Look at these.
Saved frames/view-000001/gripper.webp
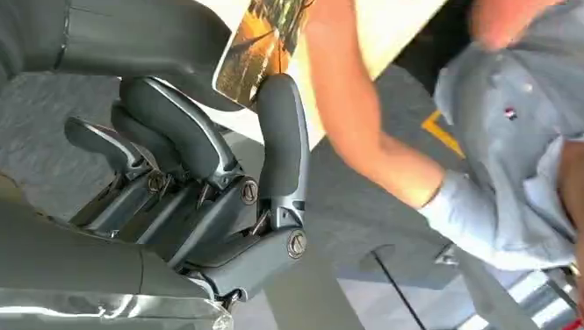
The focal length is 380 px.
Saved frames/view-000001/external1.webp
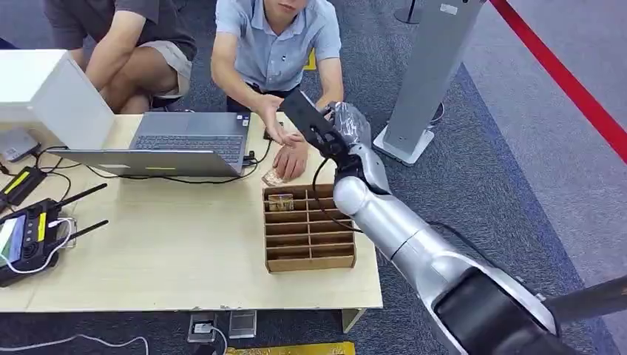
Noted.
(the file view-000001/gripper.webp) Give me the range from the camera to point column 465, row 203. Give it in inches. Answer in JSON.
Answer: {"answer_in": 18.1}
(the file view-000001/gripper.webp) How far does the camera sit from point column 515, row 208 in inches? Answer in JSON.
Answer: {"answer_in": 17.5}
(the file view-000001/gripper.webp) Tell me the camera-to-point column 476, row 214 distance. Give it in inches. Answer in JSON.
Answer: {"answer_in": 18.0}
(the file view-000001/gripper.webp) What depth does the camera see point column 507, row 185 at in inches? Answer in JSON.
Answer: {"answer_in": 17.8}
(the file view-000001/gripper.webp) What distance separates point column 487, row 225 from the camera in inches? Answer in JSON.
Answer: {"answer_in": 17.9}
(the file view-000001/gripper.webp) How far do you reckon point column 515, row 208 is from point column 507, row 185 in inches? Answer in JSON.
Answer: {"answer_in": 1.1}
